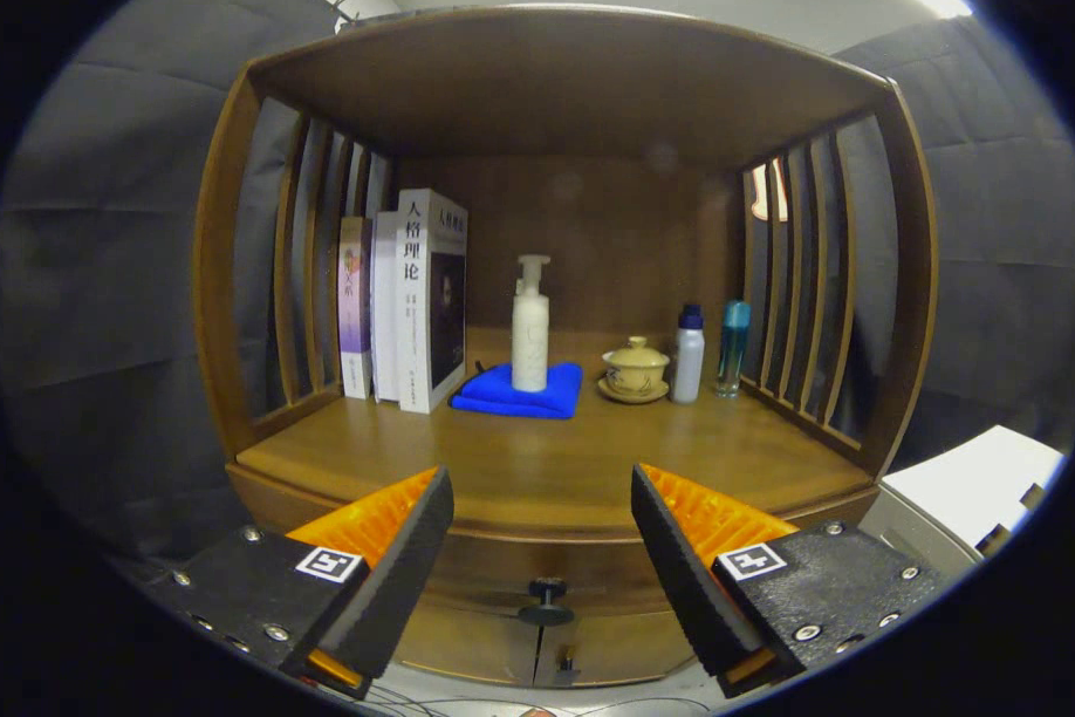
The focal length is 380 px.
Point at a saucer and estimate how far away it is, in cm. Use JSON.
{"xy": [661, 390], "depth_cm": 42.9}
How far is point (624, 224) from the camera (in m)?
0.513
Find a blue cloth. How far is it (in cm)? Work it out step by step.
Position in the image: (488, 396)
Endpoints: (459, 391), (579, 391)
Size in the image = 579 - 459 = 120 px
Physical size: about 13.3 cm
Depth = focal length * physical size / size in the image = 380 * 13.3 / 120 = 42.1 cm
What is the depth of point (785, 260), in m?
0.402
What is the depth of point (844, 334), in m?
0.267
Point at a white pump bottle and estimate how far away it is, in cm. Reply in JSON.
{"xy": [531, 305], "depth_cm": 43.0}
